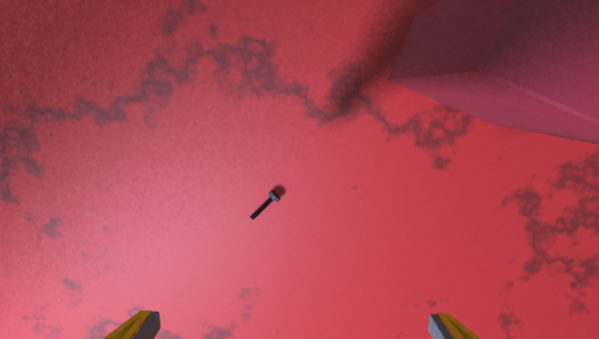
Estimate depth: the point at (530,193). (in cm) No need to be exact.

17cm

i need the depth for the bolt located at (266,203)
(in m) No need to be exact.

0.17m

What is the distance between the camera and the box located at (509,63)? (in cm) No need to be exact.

8cm

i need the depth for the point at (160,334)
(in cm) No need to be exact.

20cm

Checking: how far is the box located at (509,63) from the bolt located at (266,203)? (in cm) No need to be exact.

13cm

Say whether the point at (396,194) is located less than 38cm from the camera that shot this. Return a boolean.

true

